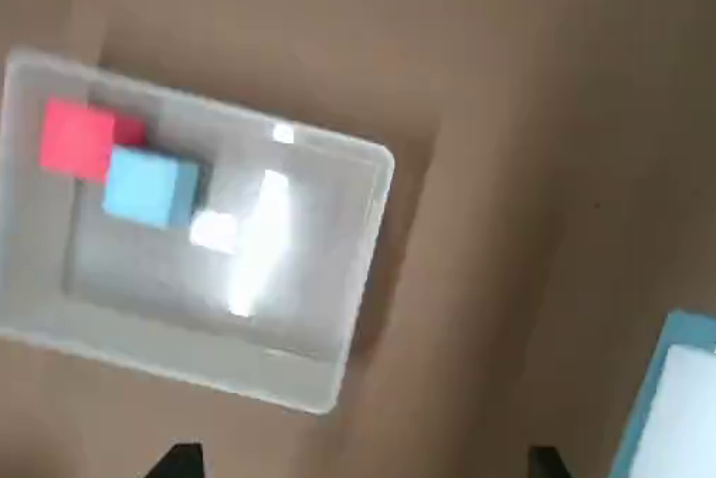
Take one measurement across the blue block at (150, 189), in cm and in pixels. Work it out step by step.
Actual size ≈ 6.5 cm
Edges: (144, 223), (158, 153)
Apparent size = √((158 − 144)² + (223 − 153)²) = 71 px
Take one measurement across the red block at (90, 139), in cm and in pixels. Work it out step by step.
Actual size ≈ 6.4 cm
Edges: (82, 177), (98, 108)
Apparent size = √((98 − 82)² + (177 − 108)²) = 71 px
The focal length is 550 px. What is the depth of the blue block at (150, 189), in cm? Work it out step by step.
Depth = focal length × actual size ÷ apparent size = 550 × 6.5 ÷ 71 = 50.4 cm
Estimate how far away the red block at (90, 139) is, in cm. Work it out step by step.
Depth = focal length × actual size ÷ apparent size = 550 × 6.4 ÷ 71 = 49.6 cm
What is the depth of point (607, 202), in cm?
55.7
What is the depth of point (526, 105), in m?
0.541
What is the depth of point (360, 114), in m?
0.544
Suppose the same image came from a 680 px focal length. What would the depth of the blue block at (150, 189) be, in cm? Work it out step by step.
Depth = focal length × actual size ÷ apparent size = 680 × 6.5 ÷ 71 = 62.3 cm
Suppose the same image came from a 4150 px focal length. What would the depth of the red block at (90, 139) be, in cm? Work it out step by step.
Depth = focal length × actual size ÷ apparent size = 4150 × 6.4 ÷ 71 = 374.1 cm
